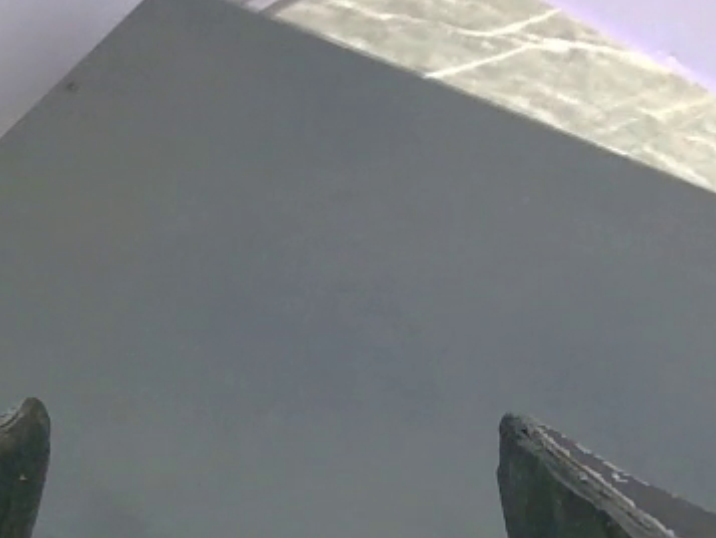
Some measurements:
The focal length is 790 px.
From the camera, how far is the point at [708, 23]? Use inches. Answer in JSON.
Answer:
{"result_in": 20.8}
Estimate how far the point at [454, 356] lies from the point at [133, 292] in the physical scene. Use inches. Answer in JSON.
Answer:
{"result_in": 4.4}
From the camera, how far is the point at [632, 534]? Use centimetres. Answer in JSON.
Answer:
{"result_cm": 8.9}
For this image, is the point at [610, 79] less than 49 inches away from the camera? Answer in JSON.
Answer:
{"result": true}
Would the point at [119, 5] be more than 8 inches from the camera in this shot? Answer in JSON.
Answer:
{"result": true}
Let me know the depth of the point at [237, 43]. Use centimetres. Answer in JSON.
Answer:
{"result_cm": 36.5}
